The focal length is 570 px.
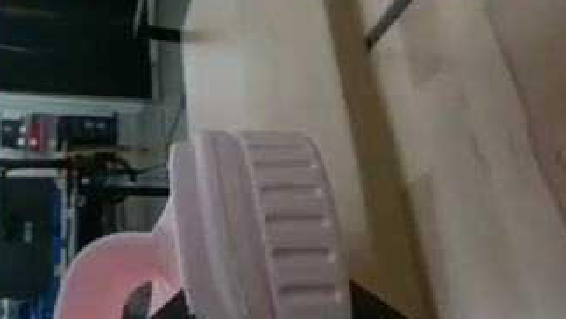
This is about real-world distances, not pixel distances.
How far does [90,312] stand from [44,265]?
2.934 meters

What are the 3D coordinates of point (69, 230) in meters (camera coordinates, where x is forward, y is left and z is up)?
(2.853, 1.123, -0.371)

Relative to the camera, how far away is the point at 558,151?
0.966ft

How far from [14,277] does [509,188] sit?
9.420 feet

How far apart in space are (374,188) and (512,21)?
20.4 centimetres

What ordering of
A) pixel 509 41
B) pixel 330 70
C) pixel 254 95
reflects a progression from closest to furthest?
pixel 330 70 → pixel 254 95 → pixel 509 41

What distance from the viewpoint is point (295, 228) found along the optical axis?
0.083 m

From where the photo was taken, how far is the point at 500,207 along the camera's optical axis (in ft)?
1.073

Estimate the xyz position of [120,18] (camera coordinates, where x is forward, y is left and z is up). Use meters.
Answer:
(5.035, 1.473, 1.268)

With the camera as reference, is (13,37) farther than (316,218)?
Yes

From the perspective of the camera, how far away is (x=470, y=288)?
13.60 inches

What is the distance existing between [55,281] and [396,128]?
9.030 ft

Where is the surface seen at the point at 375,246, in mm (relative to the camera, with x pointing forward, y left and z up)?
(160, -25, -24)

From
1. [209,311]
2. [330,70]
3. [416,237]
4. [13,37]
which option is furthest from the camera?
[13,37]

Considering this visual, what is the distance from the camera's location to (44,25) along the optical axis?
4.741m

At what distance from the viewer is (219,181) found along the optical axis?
0.279 feet

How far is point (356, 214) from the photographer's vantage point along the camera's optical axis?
172 mm

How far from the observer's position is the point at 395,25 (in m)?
0.430

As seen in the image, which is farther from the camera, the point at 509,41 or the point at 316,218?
the point at 509,41

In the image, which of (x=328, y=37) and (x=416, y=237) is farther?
(x=416, y=237)

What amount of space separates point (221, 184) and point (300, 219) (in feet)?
0.042

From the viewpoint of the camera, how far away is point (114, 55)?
4934mm

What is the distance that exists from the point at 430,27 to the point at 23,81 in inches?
188.34
